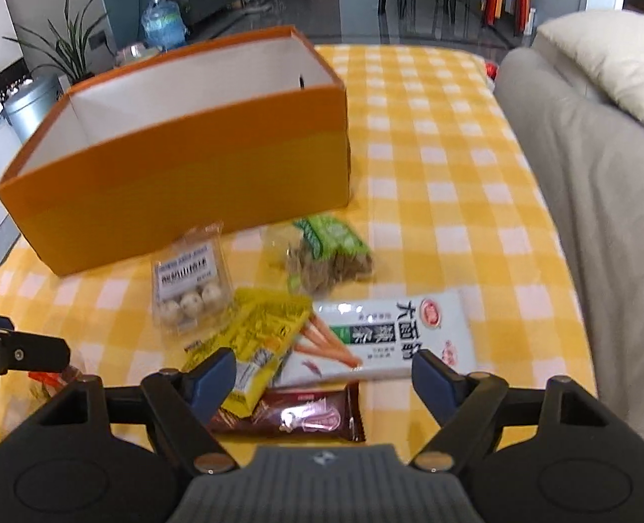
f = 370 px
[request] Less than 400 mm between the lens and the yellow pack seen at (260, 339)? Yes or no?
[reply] yes
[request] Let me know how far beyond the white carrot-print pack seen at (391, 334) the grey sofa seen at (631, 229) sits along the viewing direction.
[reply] around 121 mm
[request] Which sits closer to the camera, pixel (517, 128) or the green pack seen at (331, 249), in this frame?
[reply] the green pack seen at (331, 249)
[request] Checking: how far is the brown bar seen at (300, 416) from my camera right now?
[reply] around 197 mm
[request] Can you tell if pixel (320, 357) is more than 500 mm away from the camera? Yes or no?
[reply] no
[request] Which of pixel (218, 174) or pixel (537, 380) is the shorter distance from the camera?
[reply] pixel (537, 380)
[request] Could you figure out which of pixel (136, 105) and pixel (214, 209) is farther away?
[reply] pixel (136, 105)
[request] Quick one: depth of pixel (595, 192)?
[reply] around 423 mm
